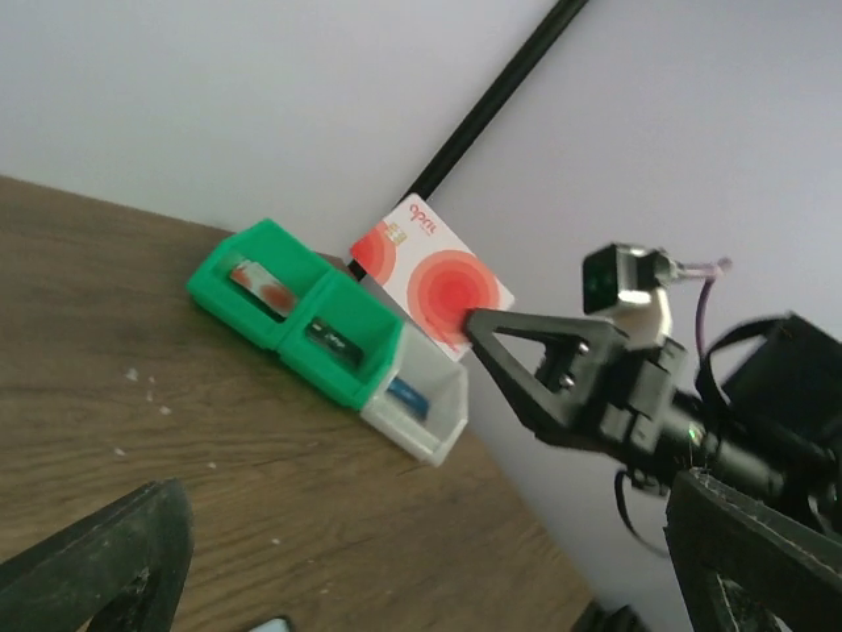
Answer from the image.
In this image, should the gripper shift left or right to narrow the gap between itself and the large red circle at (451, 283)? Answer: right
From the gripper's fingertips, is the card farther than 10 cm away in a straight line? (Y/N) Answer: Y
